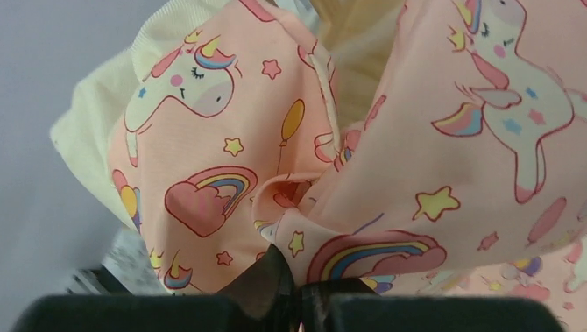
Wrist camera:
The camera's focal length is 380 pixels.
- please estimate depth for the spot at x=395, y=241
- 0.100 metres
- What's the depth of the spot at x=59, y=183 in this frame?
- 0.650 metres
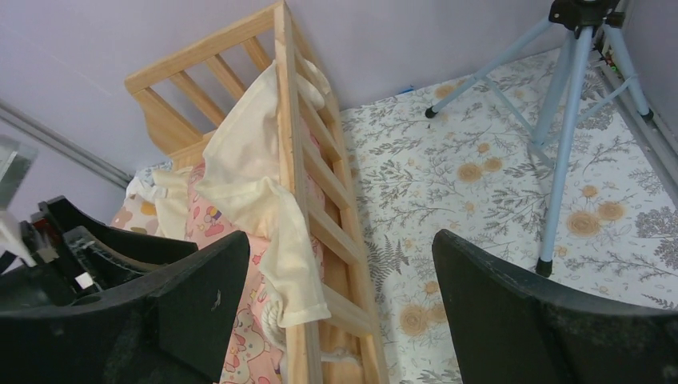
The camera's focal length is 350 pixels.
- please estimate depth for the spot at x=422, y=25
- 0.621 metres
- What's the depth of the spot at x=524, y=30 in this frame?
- 0.637 metres
